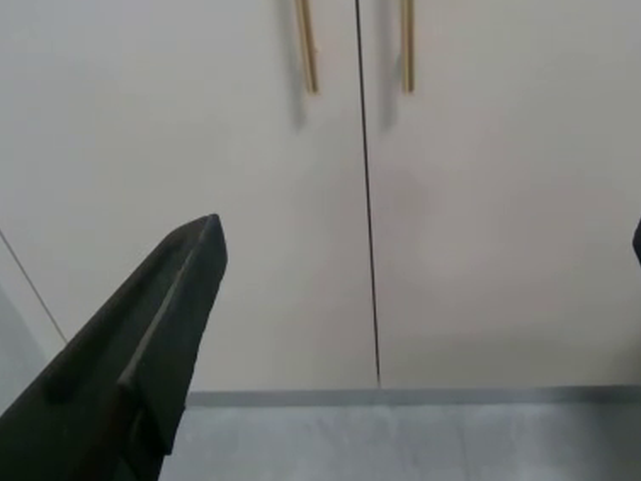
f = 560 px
Relative to the camera, the spot at (638, 79) sits at a depth of 45.8 centimeters.
Along the camera's viewing axis, the spot at (563, 208) is 55.0 centimeters out.
The range from the camera to the spot at (191, 442) is 86.6 centimeters.
Of the spot at (36, 46) and the spot at (378, 282), the one nearer the lens is the spot at (36, 46).
The depth of the spot at (607, 391) is 81.5 centimeters.
The spot at (204, 119) has a depth from the camera of 52.6 centimeters.
